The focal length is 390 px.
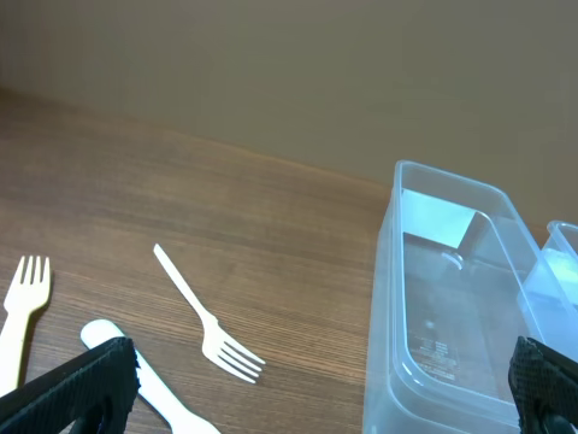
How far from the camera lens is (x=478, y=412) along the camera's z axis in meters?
0.182

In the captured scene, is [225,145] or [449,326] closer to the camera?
[449,326]

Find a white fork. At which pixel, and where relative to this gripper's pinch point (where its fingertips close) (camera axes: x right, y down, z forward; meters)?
(207, 323), offset (-0.072, 0.051, 0.223)

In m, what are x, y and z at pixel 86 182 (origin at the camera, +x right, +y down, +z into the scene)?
(-0.225, -0.038, 0.458)

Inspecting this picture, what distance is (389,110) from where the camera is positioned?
1.849 feet

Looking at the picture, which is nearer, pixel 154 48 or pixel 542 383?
pixel 542 383

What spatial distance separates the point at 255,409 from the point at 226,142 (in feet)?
1.477

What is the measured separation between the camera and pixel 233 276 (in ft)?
1.219

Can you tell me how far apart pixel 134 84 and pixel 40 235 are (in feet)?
1.065

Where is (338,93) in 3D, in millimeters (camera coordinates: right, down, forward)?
(73, -180, 565)

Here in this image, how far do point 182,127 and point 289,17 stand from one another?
0.235m

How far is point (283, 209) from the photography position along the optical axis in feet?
1.622

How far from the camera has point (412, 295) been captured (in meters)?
0.394

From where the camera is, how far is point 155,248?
385 mm

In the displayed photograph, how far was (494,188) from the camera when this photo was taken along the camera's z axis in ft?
1.401

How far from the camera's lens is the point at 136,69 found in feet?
1.969

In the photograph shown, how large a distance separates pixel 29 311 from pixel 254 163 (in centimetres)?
35.7

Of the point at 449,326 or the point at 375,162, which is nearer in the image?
the point at 449,326

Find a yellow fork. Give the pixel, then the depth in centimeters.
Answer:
(10, 332), 27.8 centimeters
